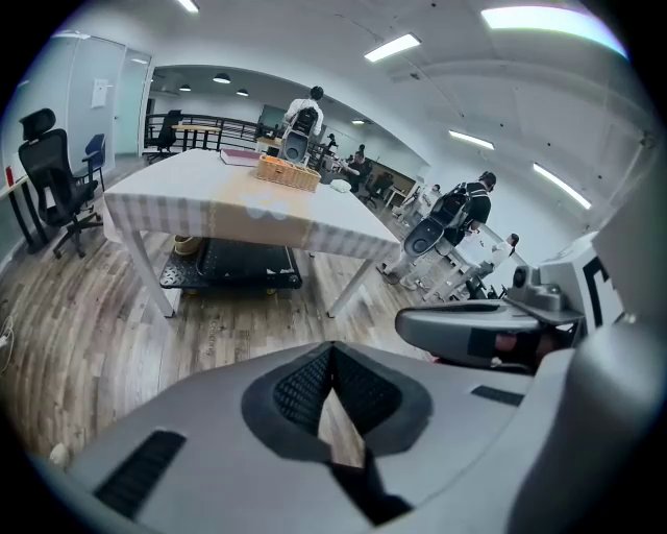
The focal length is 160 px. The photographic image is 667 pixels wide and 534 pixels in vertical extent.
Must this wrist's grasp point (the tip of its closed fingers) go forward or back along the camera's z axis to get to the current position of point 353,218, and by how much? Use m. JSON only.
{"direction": "forward", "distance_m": 0.612}

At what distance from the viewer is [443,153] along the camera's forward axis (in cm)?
373.8

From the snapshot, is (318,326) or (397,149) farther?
(397,149)

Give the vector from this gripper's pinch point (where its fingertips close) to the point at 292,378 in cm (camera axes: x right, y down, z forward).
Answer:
(-2.7, -0.2, -4.8)

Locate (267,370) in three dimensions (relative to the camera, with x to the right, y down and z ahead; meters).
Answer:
(-0.030, 0.048, 0.061)

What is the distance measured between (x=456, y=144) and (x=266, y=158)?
5.727 m

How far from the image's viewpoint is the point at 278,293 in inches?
44.84

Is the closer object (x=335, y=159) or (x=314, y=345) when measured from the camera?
(x=314, y=345)

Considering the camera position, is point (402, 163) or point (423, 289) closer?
point (423, 289)

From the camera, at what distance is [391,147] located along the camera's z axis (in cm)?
460.5

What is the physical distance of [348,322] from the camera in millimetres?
1215

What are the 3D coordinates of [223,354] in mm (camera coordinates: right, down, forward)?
(-597, 480, 685)

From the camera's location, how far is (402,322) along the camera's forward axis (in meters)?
0.108

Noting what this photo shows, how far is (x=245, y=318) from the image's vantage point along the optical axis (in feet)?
2.929

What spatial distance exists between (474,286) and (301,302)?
2429 millimetres

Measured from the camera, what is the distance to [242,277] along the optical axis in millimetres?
876

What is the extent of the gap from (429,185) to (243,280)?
18.908 feet

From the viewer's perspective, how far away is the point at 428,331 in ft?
0.301

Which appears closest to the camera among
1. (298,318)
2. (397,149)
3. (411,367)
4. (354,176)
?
(411,367)

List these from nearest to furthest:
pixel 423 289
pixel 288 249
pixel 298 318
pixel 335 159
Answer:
pixel 298 318, pixel 288 249, pixel 423 289, pixel 335 159

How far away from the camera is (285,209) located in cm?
50.4

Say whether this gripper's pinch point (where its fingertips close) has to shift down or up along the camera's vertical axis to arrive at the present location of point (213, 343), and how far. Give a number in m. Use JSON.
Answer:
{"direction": "down", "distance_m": 0.378}

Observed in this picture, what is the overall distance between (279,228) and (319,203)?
0.254m

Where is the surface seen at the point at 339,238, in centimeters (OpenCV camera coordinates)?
(2.2, -10.9, 61.3)

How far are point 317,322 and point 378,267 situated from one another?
1.266 metres

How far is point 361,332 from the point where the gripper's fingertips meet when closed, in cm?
120.3

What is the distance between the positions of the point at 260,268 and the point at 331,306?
1.906 ft
